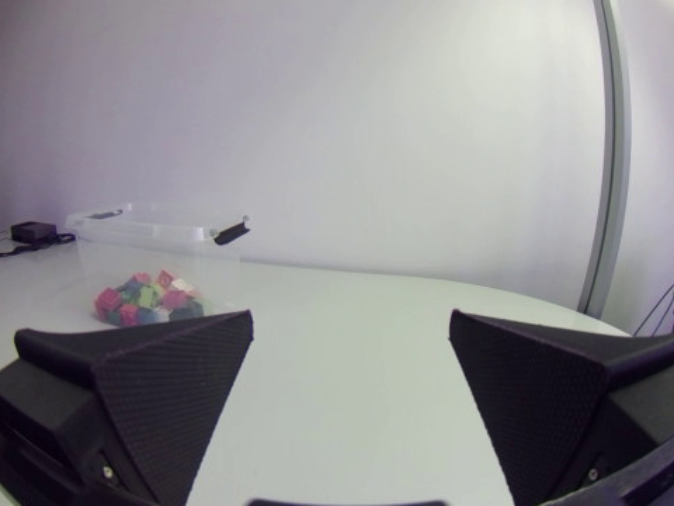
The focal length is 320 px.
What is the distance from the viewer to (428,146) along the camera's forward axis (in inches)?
28.70

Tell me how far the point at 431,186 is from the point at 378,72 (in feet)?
1.035

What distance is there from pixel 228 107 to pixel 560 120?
35.83 inches

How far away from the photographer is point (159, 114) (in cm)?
75.3

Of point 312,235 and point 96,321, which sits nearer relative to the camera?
point 96,321

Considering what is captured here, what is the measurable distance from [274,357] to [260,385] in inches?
2.57

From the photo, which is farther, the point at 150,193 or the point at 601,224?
the point at 150,193

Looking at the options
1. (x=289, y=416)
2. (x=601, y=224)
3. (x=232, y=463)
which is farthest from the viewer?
(x=601, y=224)

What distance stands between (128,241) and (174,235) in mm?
87

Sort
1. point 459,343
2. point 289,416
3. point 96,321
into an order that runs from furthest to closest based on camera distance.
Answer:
point 96,321 > point 289,416 > point 459,343

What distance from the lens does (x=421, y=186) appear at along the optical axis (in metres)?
0.756

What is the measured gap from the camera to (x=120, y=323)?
1.375 feet

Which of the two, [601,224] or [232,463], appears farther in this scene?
[601,224]

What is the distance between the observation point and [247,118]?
74.4cm

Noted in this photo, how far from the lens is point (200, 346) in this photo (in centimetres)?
7.1

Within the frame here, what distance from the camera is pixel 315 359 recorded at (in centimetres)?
42.2

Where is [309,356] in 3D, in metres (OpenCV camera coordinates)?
(-0.039, 0.144, 0.430)

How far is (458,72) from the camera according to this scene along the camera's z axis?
2.200ft

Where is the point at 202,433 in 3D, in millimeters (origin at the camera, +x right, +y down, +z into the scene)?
(-36, 48, 70)

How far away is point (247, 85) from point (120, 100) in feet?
1.499

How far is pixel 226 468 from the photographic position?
227 millimetres

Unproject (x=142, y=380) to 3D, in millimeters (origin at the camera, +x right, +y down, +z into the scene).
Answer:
(-38, 25, 51)

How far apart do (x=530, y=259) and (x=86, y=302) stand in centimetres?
107.3
